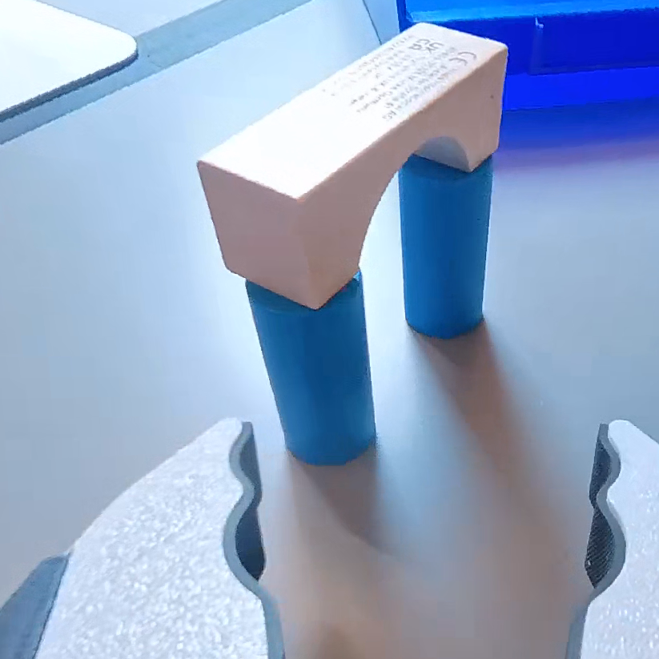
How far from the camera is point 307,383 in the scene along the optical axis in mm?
178

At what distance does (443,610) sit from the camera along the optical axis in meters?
0.159

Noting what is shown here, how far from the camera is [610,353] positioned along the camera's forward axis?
22.6cm

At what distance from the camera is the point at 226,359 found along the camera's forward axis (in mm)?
241

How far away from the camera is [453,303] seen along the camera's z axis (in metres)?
0.229

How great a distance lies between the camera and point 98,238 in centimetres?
30.4

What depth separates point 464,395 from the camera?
21.8 cm

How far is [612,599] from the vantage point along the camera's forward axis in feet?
0.238
